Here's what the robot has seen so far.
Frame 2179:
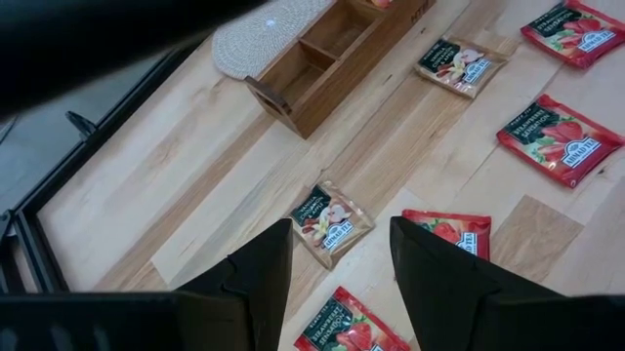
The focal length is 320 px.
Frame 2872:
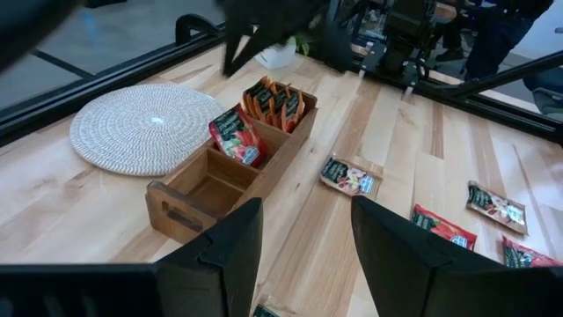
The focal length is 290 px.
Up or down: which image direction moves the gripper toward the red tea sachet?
down

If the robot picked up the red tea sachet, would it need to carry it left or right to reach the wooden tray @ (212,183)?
left

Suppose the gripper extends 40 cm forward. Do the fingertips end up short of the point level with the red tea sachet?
no

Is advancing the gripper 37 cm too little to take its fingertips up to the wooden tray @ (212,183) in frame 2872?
no

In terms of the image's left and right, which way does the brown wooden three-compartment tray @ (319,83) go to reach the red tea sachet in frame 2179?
right

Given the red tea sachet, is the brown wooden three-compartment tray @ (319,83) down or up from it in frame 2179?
up

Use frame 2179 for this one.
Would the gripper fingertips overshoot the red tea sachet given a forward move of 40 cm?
yes

